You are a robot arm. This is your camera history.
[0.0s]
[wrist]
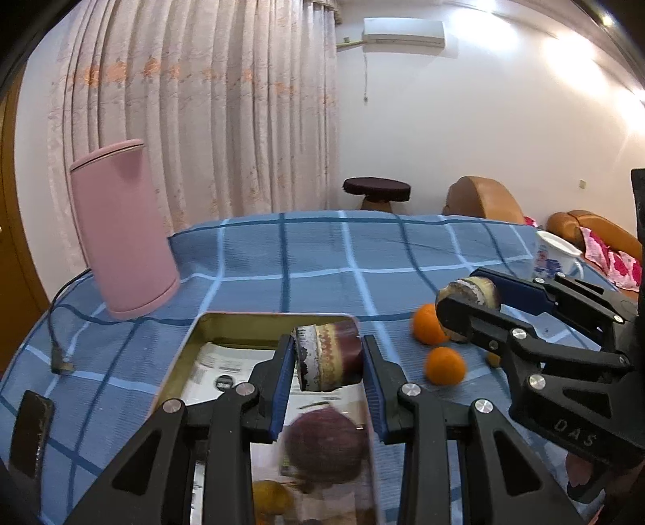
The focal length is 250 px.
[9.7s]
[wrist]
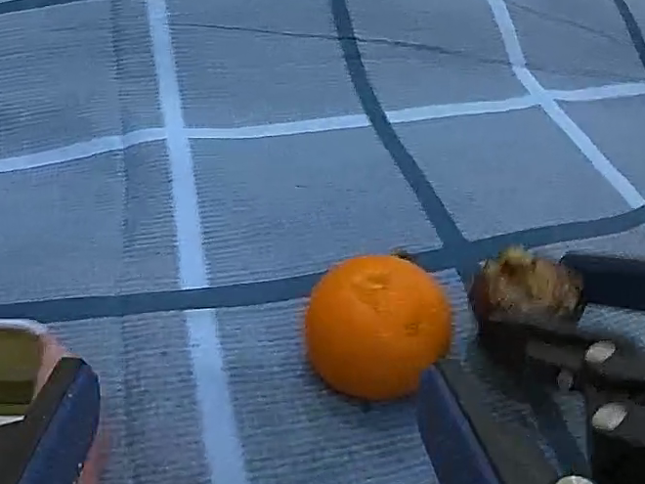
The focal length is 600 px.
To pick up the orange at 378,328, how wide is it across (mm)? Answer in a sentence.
For the orange at 378,328, the width is 46 mm.
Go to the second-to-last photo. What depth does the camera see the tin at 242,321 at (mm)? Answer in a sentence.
Measured from the camera, the tin at 242,321 is 222 mm away.
